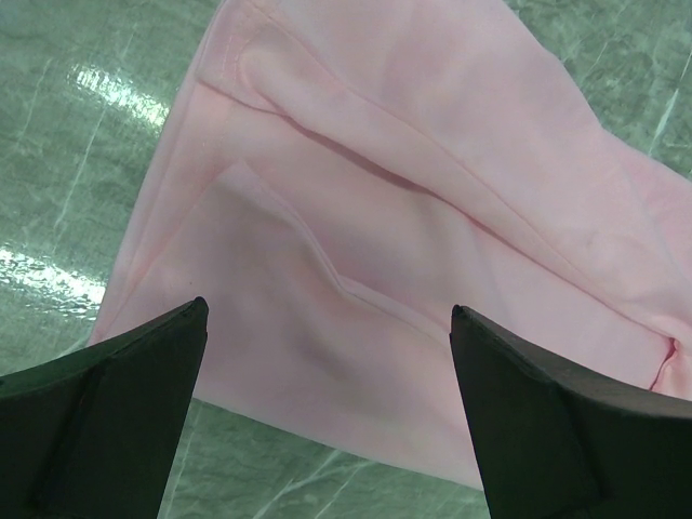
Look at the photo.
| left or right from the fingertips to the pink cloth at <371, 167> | right |
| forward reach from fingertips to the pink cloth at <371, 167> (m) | 0.089 |
